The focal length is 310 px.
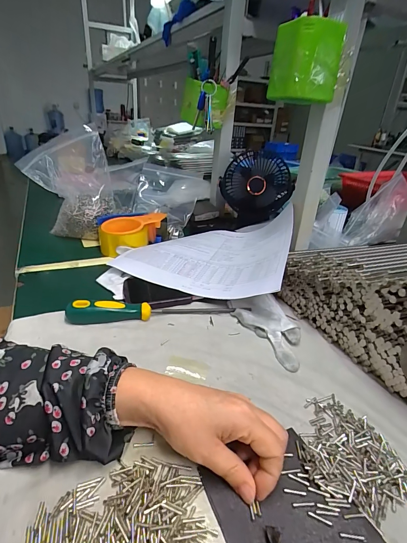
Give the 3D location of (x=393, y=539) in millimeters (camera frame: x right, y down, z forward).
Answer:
(138, 195, 226)

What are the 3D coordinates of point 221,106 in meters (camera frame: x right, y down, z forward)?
(0.038, -0.344, 0.648)

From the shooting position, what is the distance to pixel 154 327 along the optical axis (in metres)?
0.411

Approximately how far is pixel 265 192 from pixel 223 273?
306 mm

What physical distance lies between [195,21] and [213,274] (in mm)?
742

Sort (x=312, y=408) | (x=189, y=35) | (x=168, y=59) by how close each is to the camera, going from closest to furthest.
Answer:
(x=312, y=408)
(x=189, y=35)
(x=168, y=59)

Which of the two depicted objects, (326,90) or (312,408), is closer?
(312,408)

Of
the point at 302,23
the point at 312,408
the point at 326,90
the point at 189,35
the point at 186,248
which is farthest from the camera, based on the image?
the point at 189,35

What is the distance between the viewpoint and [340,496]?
0.246 meters

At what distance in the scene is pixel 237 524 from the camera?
225 mm

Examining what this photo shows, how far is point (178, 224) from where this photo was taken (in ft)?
2.273

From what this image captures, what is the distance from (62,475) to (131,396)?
0.262 ft

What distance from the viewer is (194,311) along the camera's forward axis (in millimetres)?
443

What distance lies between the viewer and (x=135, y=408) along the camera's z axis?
0.250 m

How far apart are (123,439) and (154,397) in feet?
0.176

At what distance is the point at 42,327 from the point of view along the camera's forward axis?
1.318ft

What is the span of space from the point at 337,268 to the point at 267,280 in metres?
0.087

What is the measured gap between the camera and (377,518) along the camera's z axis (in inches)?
9.31

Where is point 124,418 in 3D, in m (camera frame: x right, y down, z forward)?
(-0.066, 0.123, 0.259)

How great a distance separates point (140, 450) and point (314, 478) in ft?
0.482

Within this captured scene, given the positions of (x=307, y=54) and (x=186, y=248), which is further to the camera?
(x=186, y=248)

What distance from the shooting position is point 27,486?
0.235 meters

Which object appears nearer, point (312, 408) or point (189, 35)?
point (312, 408)
